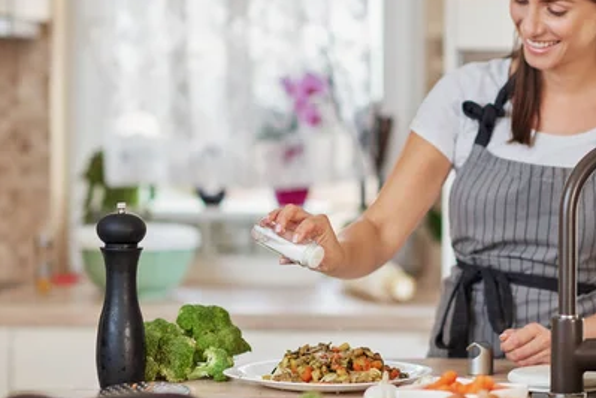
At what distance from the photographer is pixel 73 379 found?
11.6 feet

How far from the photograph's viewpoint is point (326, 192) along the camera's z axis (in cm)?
435

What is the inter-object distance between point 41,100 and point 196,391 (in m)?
2.39

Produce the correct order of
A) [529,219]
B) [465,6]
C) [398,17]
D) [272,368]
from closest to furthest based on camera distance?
[272,368], [529,219], [465,6], [398,17]

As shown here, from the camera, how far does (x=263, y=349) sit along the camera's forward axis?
11.5 feet

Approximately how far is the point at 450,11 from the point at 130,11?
1075 mm

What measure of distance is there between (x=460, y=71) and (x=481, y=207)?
11.7 inches

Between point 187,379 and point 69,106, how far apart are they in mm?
2369

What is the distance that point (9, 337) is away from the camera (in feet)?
11.7

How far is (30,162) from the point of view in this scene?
13.8ft

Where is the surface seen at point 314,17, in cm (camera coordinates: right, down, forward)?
(5, -55, 401)

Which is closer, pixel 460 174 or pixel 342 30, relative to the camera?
pixel 460 174

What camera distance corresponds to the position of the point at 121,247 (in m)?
1.85

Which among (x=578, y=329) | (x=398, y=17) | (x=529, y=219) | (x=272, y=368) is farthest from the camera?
(x=398, y=17)

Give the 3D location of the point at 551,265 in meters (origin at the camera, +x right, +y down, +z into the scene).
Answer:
(0.47, 0.12, 2.43)

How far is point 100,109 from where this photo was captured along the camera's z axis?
4.09 m

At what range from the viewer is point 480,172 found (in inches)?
98.8

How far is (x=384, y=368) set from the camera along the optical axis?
1.96m

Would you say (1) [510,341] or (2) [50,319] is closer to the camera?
(1) [510,341]

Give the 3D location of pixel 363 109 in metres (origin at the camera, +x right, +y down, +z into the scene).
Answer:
(0.20, -0.28, 4.09)

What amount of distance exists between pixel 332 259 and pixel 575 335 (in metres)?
0.59

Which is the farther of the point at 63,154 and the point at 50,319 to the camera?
the point at 63,154

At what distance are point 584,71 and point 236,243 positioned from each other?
1963 millimetres
